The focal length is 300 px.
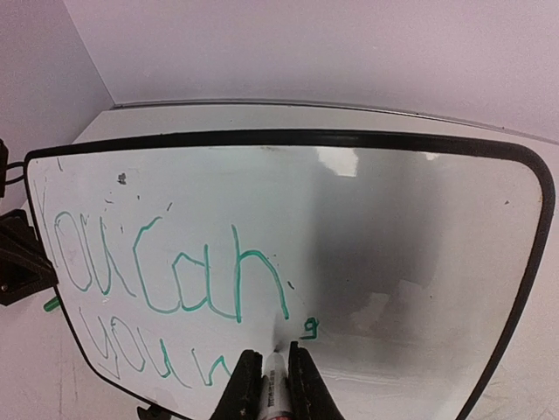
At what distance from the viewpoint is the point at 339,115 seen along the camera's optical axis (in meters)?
0.43

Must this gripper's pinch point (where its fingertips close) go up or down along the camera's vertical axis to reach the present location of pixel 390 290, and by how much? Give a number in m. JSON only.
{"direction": "up", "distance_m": 0.021}

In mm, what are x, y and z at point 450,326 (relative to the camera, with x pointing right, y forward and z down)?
(71, 101, 46)

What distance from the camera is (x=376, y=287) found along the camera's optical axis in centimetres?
10.7

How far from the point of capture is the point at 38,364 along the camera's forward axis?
10.09 inches

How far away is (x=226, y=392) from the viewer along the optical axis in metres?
0.07

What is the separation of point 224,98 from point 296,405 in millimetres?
568

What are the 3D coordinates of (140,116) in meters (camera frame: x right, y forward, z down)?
(-0.270, 0.550, -0.191)

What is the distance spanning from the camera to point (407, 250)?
0.10 meters

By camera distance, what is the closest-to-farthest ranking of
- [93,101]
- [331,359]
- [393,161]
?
[393,161] → [331,359] → [93,101]

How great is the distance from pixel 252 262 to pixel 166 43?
533 mm

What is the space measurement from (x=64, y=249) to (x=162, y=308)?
9.1 cm

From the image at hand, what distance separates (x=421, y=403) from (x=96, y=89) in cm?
80.3

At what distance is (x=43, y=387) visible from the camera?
23.8cm

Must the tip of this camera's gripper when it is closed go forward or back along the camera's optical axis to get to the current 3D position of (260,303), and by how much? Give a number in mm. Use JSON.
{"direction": "forward", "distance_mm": 33}

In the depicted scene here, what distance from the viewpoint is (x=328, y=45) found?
40.2cm

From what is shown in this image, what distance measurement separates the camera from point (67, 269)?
0.18 m

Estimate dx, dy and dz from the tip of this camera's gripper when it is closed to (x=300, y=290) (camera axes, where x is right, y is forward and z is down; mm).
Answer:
(9, 25, -19)

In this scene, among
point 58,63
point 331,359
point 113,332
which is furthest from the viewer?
point 58,63

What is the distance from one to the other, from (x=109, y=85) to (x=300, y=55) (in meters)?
0.48

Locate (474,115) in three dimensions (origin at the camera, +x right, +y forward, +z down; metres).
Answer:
(0.320, 0.389, -0.153)

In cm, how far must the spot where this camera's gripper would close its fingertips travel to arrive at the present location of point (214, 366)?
7.9

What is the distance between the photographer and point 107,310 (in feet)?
0.57

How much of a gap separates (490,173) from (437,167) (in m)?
0.02

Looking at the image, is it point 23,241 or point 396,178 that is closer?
point 396,178

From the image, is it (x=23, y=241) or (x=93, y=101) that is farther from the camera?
(x=93, y=101)

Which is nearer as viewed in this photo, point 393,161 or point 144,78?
point 393,161
